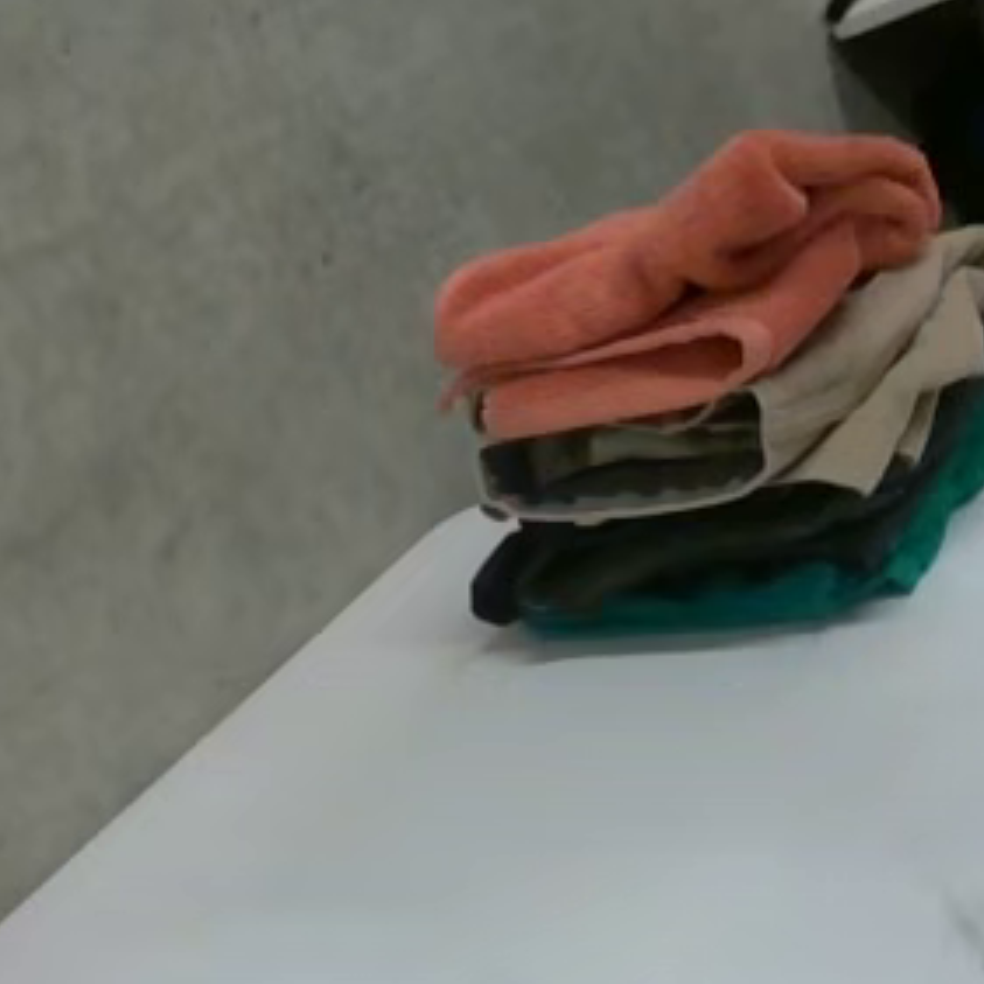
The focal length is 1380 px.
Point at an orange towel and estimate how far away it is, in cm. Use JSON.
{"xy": [639, 316], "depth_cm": 58.8}
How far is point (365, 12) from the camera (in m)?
1.069
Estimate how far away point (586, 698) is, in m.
0.637
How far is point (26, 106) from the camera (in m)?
0.821
